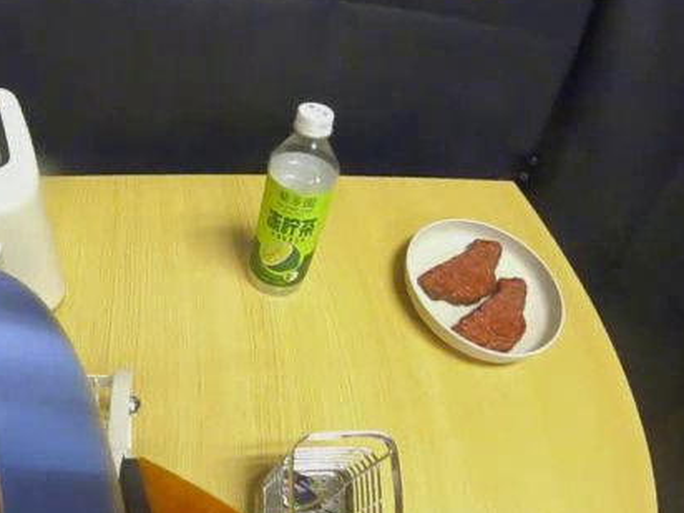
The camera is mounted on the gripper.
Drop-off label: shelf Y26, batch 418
Operator: Pick the nearer of pixel column 37, row 234 and the desk seen at column 206, row 379.
Robot: pixel column 37, row 234
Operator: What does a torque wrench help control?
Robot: How tightly a bolt is turned
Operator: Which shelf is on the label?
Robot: The label says shelf Y26.
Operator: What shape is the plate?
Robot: The plate is round.
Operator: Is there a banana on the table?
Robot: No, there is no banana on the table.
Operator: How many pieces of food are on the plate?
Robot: There are two pieces of food on the plate.
Operator: the depth at pixel column 547, row 293?
Robot: 24.0 in
